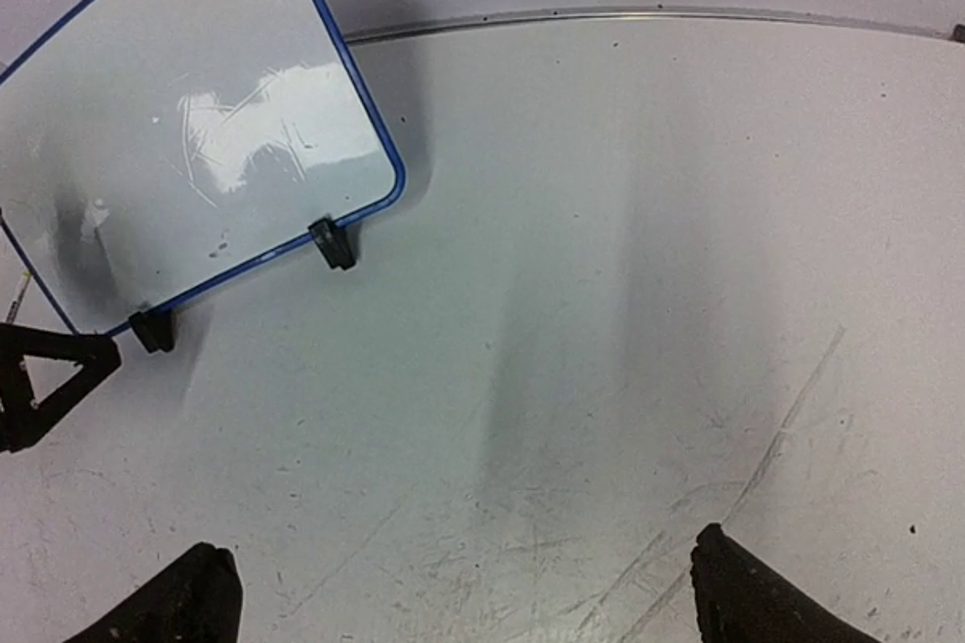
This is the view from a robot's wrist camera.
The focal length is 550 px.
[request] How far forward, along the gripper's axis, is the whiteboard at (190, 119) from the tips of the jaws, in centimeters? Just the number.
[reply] 25.4
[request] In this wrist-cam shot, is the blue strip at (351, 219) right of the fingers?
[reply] No.
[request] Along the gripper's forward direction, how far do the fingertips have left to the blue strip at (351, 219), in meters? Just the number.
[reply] 0.263
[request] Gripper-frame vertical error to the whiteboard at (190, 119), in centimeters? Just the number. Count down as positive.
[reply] -5.4
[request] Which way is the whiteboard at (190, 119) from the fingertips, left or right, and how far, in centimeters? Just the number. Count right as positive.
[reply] -16.5
